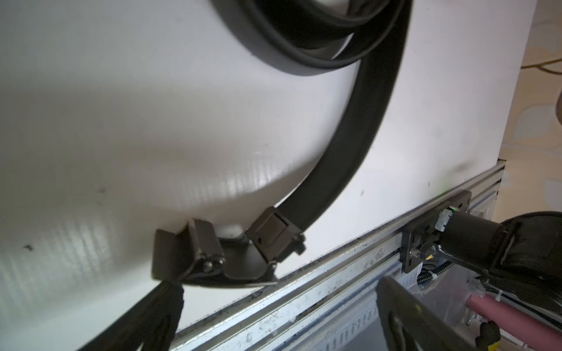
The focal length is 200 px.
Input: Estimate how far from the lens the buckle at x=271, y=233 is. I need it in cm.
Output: 12.8 centimetres.
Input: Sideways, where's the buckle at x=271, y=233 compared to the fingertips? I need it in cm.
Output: 0.6 centimetres to the left.
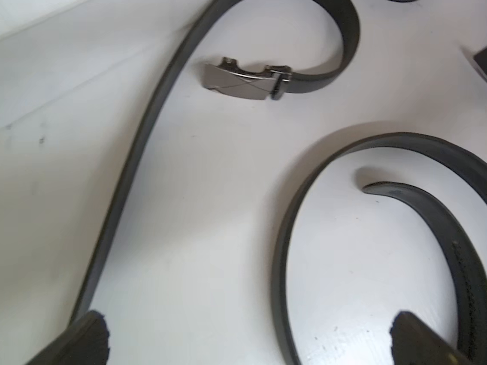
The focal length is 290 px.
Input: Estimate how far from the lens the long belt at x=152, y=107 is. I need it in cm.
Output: 24.8 centimetres.
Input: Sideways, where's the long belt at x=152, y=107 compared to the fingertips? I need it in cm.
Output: 8.4 centimetres to the left.
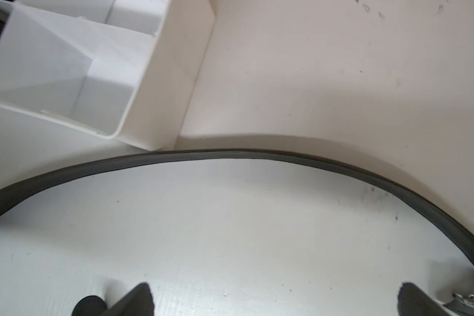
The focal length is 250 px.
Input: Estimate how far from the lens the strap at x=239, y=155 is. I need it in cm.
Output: 24.4 centimetres.
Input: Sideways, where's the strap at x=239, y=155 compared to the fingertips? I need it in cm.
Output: 3.1 centimetres to the left.
